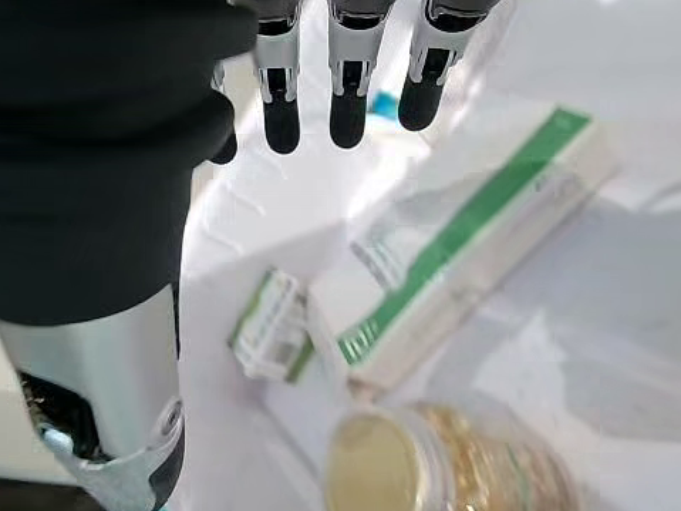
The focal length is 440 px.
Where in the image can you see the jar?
(442,488)

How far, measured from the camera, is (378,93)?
0.332 m

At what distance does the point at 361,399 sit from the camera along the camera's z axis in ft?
0.820

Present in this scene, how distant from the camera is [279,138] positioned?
16.1 cm

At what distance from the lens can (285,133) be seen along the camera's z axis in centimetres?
15.9

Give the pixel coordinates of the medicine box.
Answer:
[468, 239]
